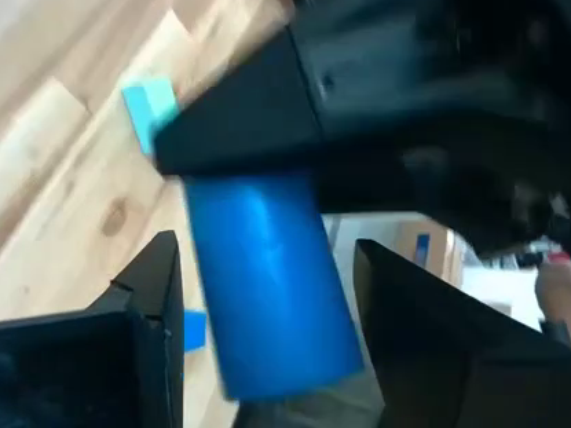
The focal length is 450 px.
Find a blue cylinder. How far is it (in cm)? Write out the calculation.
Location: (284, 333)
Opposite edges: (252, 177), (297, 392)
Apparent size = sqrt((297 - 252)**2 + (392 - 177)**2) = 220 px
Actual size ~ 4.2 cm
Distance from the camera = focal length * actual size / apparent size = 450 * 4.2 / 220 = 8.6 cm
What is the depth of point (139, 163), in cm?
40.0
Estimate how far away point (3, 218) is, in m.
0.303
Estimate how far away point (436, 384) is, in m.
0.068
